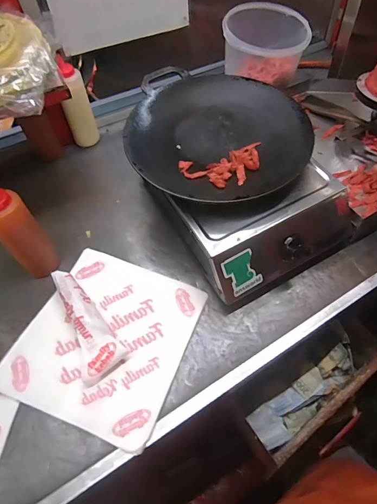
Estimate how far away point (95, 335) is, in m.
0.538
